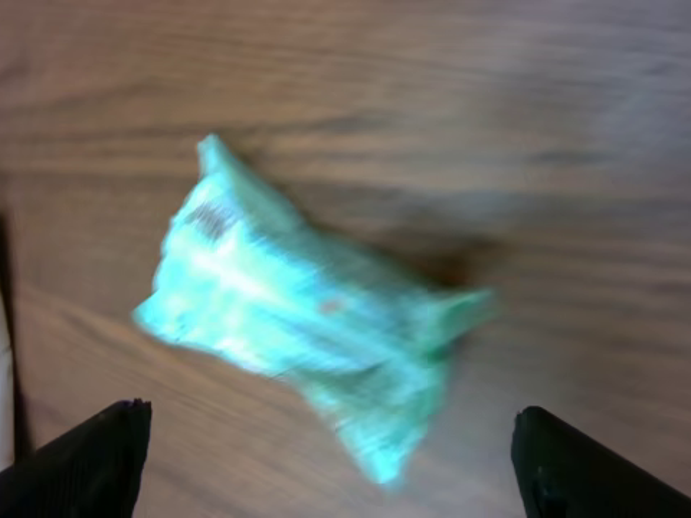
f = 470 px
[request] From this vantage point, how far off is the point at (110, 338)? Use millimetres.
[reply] That's 239 millimetres.
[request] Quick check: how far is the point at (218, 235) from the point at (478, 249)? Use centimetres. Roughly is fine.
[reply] 10 centimetres
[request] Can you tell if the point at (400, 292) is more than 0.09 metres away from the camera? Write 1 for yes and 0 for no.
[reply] 1
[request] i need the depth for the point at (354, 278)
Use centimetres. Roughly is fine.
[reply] The camera is 17 centimetres from the point at (354, 278).
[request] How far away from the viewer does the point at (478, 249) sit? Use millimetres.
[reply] I'd say 163 millimetres.
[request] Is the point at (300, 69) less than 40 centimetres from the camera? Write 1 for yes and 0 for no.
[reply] 1
